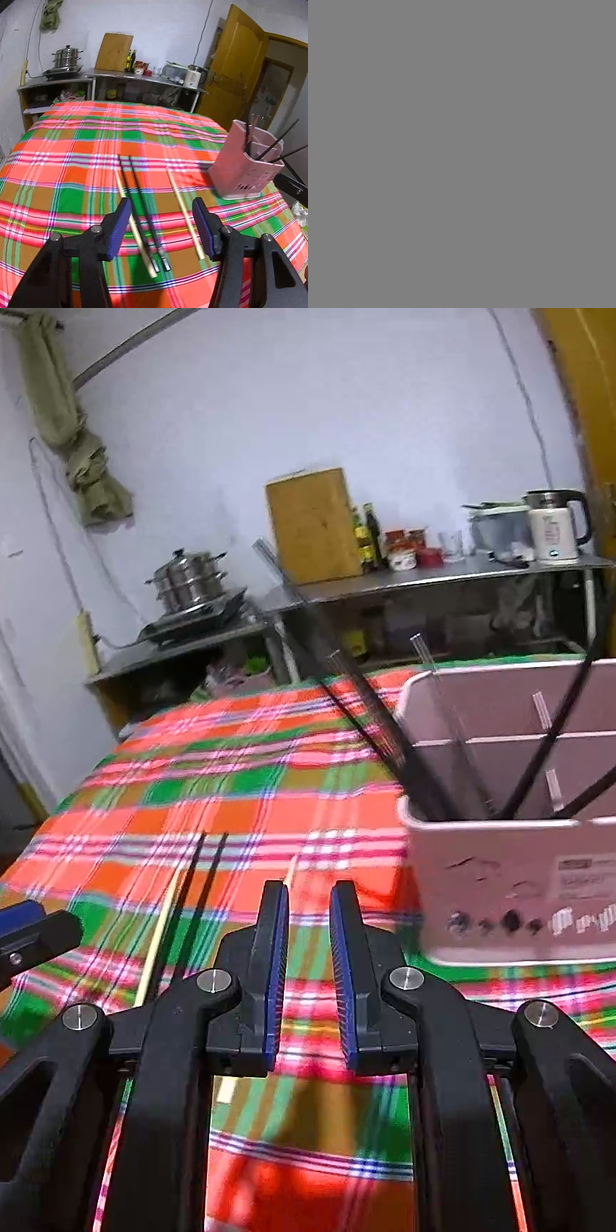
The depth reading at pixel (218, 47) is 113.3 cm.
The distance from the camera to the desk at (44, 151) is 25.8 cm.
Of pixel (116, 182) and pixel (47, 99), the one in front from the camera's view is pixel (116, 182).
